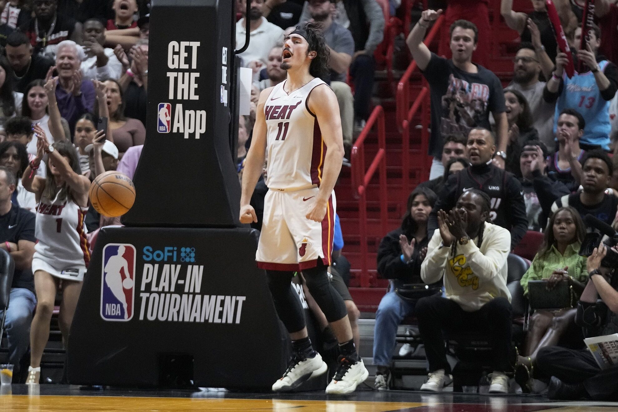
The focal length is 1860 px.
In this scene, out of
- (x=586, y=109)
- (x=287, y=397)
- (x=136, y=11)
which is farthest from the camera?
(x=136, y=11)

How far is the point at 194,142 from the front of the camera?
495 inches

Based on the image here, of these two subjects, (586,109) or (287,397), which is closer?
(287,397)

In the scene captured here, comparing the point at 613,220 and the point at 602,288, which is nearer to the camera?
the point at 602,288

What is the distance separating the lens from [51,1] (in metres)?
24.9

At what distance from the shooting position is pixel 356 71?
21406 millimetres

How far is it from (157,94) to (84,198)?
3383mm

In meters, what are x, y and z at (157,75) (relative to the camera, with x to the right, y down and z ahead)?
(-1.04, -0.90, 12.78)

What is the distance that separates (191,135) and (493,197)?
3895mm

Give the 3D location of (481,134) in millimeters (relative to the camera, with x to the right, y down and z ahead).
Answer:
(1467, -604, 15812)

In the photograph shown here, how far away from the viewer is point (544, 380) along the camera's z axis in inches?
534

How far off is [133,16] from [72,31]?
844 millimetres

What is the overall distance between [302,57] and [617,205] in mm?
4642

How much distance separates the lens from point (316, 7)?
20734 millimetres

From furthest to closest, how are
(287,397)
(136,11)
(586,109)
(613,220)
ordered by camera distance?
(136,11), (586,109), (613,220), (287,397)

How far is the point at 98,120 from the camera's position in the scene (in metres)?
19.6

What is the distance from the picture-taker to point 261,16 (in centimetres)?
2177

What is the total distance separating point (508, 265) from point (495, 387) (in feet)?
7.06

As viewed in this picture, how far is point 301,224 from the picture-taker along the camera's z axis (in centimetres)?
1126

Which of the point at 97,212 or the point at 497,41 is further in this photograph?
the point at 497,41

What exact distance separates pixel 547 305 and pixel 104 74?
9423mm

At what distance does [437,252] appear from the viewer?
557 inches

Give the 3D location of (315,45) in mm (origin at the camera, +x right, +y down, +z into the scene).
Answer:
(41, -1027, 11883)
